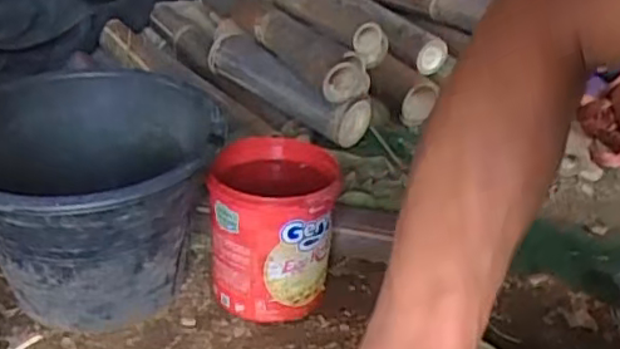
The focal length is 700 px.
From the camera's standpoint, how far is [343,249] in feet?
2.801

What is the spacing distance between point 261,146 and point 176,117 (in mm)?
107

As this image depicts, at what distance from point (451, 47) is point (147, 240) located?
0.648 m

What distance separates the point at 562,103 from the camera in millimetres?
375

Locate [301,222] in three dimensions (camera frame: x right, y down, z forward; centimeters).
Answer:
(-0.8, 4.8, 70.3)

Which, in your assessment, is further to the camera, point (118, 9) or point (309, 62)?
point (118, 9)

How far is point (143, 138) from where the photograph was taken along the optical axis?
83.0 centimetres

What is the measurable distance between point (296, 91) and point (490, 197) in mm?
668

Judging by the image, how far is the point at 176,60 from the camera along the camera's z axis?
1.228 metres

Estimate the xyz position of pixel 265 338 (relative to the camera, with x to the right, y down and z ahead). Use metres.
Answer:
(-0.047, 0.173, 0.740)

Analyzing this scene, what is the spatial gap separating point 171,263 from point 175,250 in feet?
0.053

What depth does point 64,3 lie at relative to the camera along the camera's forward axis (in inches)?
46.83

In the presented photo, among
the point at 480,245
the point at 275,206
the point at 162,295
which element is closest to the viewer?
the point at 480,245

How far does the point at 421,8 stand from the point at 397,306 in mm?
920

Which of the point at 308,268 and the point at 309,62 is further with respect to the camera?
the point at 309,62

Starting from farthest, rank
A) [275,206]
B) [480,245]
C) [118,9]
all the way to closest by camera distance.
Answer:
[118,9] > [275,206] > [480,245]

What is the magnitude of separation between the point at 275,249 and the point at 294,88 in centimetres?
35.8

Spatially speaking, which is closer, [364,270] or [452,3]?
[364,270]

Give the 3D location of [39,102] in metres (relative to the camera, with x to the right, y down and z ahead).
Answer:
(-0.307, -0.082, 0.781)

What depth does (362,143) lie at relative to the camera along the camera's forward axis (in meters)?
1.056

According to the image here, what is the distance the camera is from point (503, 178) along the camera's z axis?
360mm

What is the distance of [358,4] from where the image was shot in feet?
4.028

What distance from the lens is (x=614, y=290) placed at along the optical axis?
830mm
